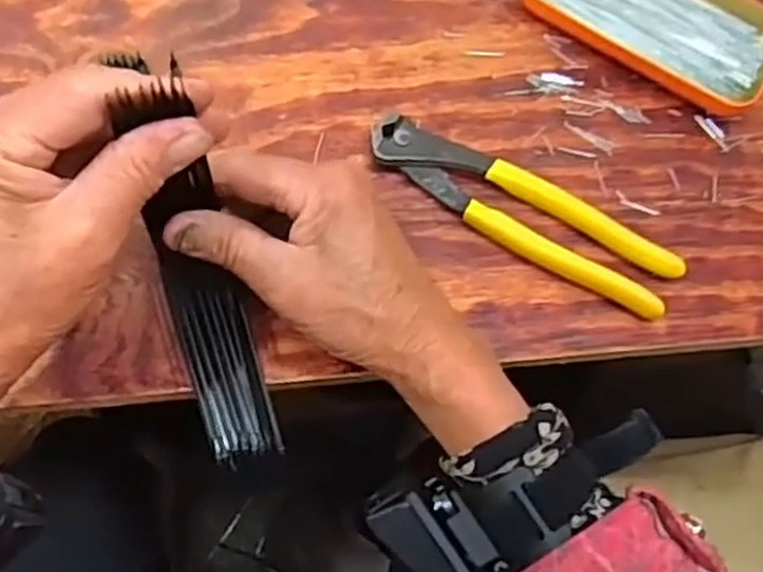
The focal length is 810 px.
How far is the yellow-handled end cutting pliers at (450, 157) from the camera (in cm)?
41.1
